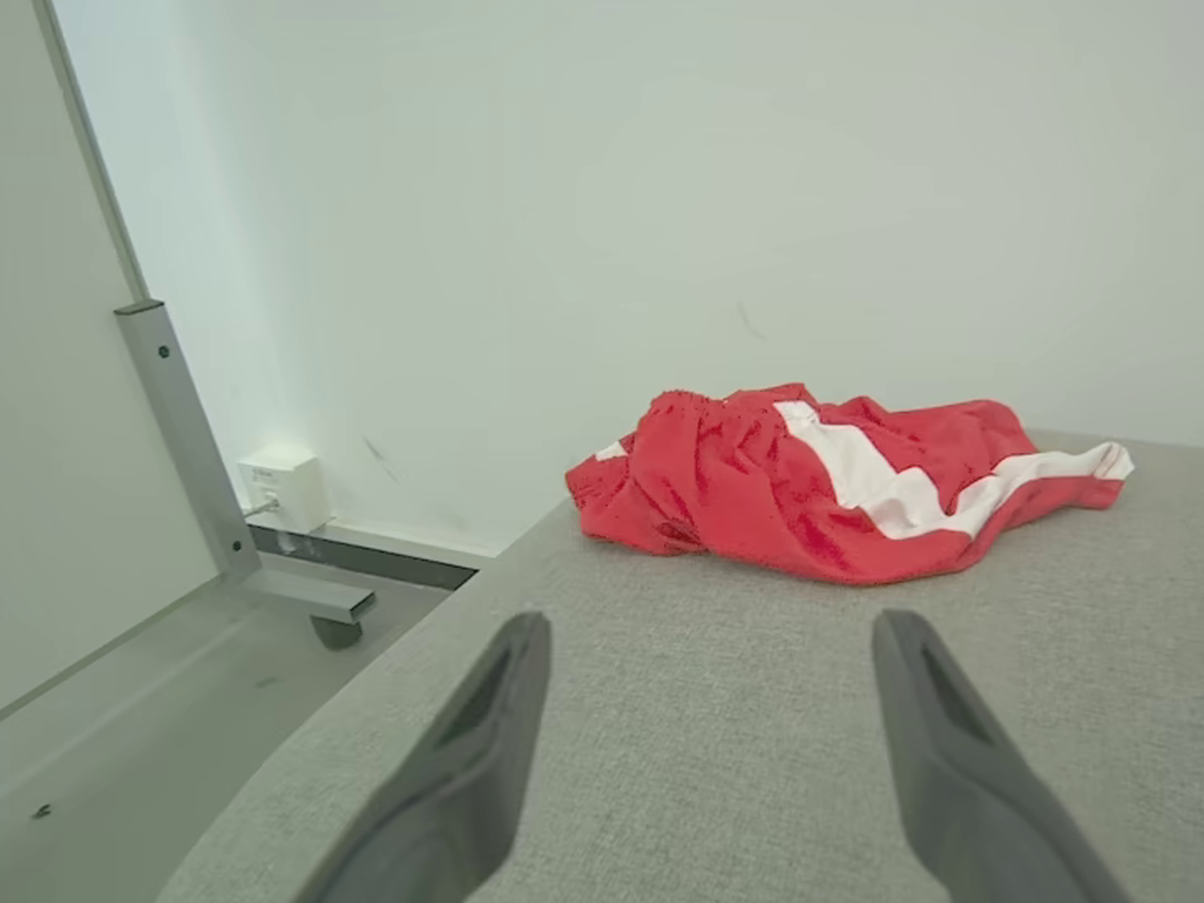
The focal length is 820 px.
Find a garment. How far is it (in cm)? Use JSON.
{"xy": [859, 495], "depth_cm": 39.0}
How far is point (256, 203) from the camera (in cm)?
83.7
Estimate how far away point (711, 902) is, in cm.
23.5
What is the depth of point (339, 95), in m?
0.75
